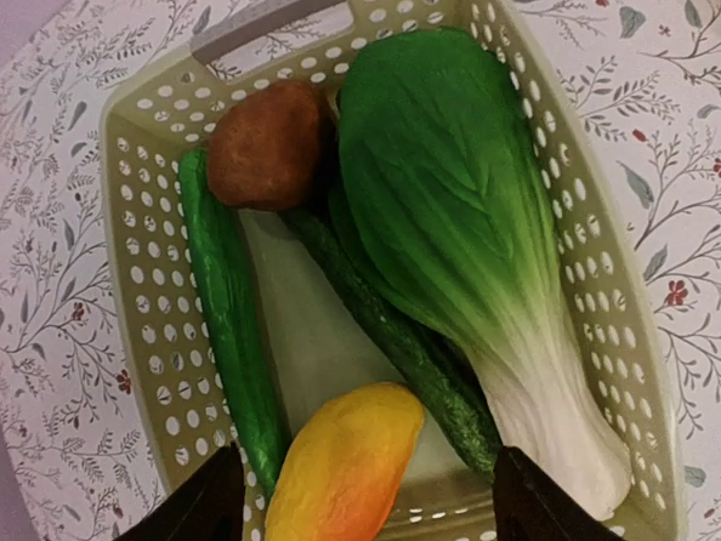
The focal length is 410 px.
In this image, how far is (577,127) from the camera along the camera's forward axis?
0.130 meters

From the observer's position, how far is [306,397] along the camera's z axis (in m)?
0.225

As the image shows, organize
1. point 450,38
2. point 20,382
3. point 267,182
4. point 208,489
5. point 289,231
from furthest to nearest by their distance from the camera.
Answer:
1. point 20,382
2. point 289,231
3. point 267,182
4. point 450,38
5. point 208,489

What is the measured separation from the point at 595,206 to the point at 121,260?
0.672ft

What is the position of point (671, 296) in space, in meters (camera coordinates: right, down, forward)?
(0.174, 0.016, 0.187)

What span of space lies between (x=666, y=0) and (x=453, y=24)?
7.15 inches

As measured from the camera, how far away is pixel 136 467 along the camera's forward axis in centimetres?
25.6

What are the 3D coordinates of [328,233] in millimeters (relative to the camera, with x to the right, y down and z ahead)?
(-16, -19, 206)

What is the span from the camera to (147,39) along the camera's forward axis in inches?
11.60

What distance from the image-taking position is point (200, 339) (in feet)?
0.705

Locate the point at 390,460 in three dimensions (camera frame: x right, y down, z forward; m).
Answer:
(0.013, 0.087, 0.175)

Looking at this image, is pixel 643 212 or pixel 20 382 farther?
pixel 20 382

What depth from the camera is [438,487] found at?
20.5 cm

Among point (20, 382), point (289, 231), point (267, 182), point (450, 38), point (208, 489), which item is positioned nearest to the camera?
point (208, 489)

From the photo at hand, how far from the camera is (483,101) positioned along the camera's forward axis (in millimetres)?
149

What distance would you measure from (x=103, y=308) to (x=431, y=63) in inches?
11.00

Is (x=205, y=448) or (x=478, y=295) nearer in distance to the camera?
(x=478, y=295)

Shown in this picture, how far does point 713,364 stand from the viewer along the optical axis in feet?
0.575

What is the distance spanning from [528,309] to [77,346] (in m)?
0.325

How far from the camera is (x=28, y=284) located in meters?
0.303

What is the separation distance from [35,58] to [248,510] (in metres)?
0.530

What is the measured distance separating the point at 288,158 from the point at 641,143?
0.200 metres

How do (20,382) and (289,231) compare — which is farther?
(20,382)
